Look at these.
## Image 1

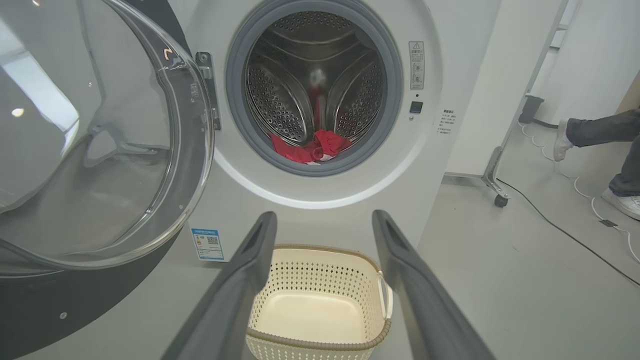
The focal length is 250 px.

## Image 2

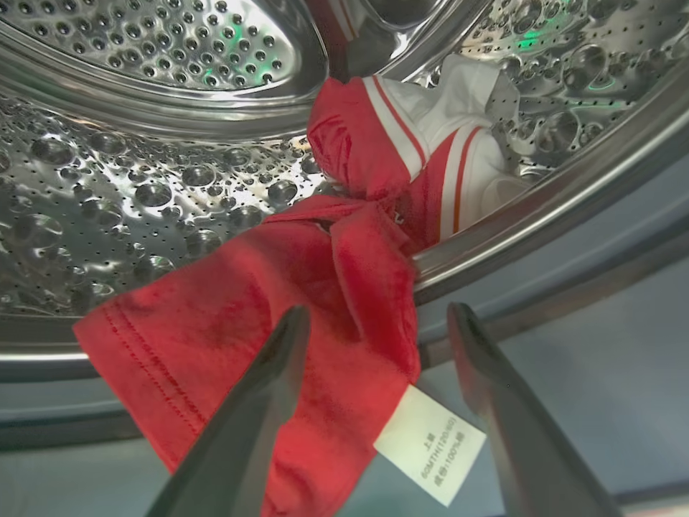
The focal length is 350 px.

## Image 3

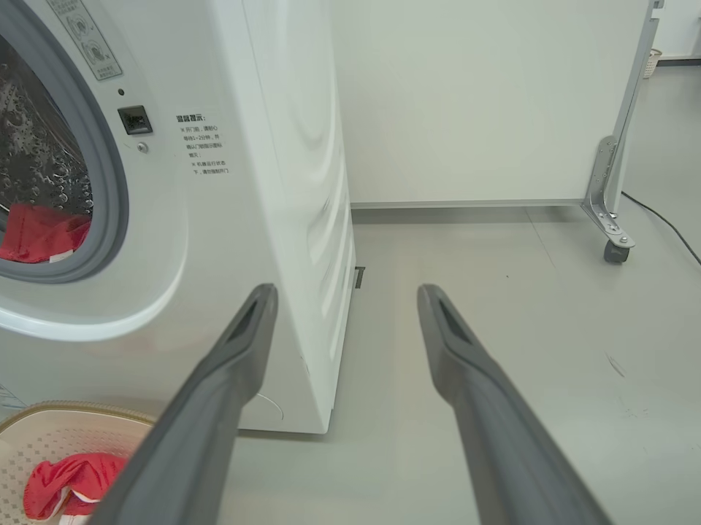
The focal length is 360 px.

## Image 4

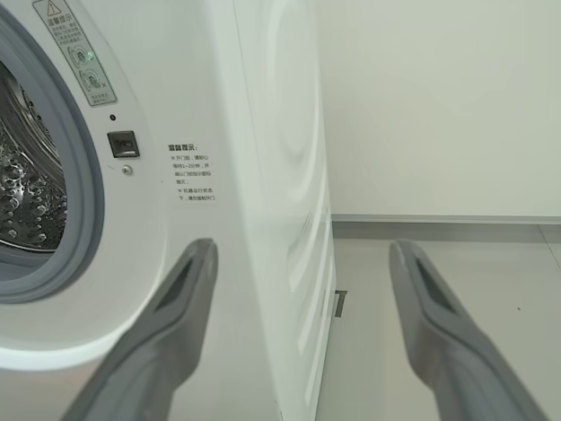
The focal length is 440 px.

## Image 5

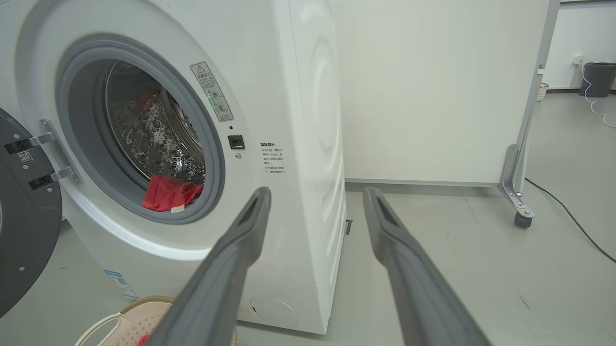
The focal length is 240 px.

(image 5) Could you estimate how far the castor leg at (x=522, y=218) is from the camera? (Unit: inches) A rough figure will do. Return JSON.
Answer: {"result_in": 29}
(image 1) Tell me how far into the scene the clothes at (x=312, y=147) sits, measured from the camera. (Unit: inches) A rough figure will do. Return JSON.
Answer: {"result_in": 22}
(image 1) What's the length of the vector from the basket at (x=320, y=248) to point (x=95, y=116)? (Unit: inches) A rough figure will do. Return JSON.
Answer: {"result_in": 18}
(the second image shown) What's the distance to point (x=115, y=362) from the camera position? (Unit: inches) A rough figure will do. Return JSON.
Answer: {"result_in": 5}
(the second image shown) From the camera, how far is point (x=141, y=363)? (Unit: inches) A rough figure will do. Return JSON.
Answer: {"result_in": 5}
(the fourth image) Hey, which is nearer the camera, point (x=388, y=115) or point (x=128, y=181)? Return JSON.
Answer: {"result": "point (x=128, y=181)"}
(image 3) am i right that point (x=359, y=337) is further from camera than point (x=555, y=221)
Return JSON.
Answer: {"result": false}
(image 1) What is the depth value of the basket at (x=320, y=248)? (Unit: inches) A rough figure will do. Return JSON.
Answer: {"result_in": 22}
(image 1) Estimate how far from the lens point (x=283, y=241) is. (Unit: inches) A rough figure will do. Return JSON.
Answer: {"result_in": 25}
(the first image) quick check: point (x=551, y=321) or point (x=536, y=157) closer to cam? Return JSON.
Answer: {"result": "point (x=551, y=321)"}
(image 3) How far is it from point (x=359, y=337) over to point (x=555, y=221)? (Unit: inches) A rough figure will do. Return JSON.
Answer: {"result_in": 26}
